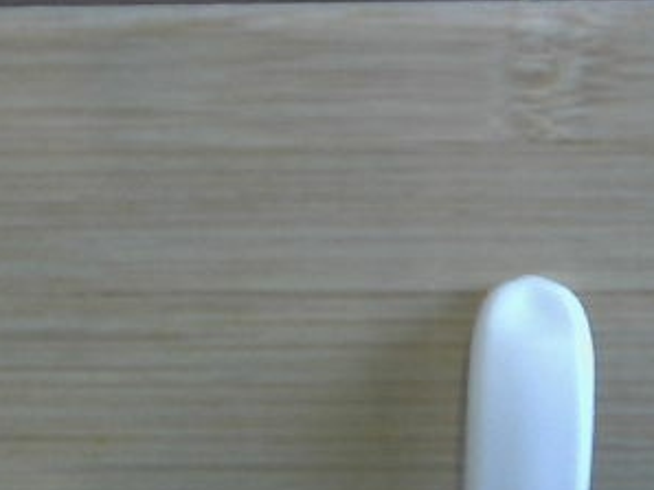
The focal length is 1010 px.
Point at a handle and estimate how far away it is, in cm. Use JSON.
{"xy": [534, 361], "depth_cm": 13.9}
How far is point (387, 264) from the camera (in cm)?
14.7
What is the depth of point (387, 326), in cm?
14.8
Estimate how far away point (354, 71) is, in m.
0.14
